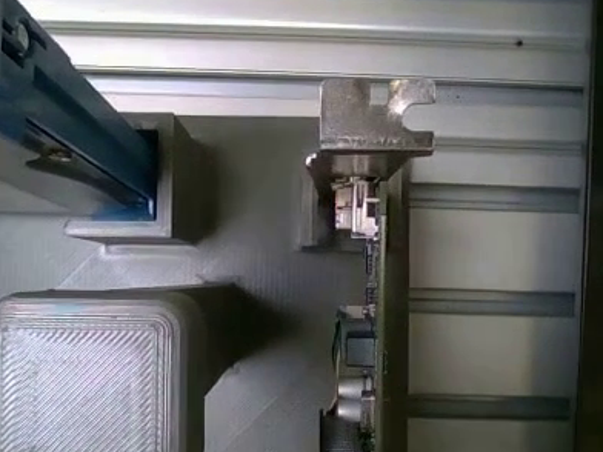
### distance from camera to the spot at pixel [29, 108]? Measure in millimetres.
101 millimetres

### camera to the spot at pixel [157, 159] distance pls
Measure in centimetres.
18.0 centimetres

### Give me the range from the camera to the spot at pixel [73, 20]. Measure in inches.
9.2 inches

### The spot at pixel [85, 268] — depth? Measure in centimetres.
21.7 centimetres

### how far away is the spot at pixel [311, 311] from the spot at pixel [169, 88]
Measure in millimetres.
98 millimetres

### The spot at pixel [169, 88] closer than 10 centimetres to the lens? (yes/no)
No

